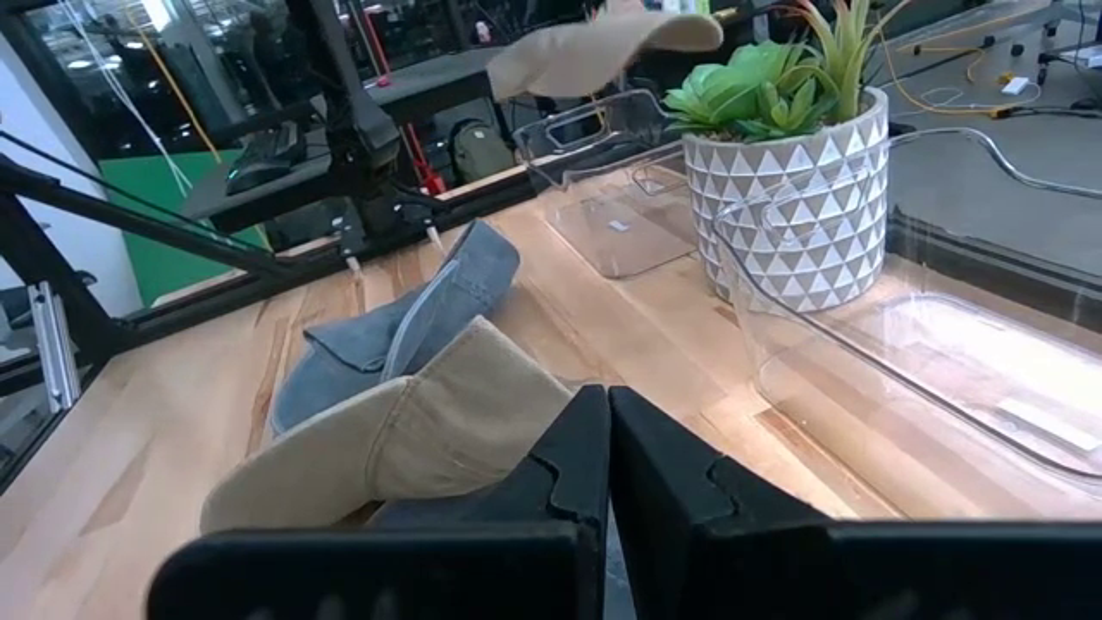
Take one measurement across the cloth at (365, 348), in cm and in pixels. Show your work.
True size ≈ 23.5 cm
Endpoints: (274, 407), (515, 251)
Apparent size = sqrt((515 - 274)^2 + (407 - 251)^2) = 287 px
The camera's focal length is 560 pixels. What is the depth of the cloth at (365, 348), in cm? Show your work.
Depth = focal length * true size / apparent size = 560 * 23.5 / 287 = 45.9 cm
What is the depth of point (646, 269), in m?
0.508
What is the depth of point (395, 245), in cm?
72.9
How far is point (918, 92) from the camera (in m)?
3.243
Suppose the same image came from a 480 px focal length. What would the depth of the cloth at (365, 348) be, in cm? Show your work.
Depth = focal length * true size / apparent size = 480 * 23.5 / 287 = 39.3 cm
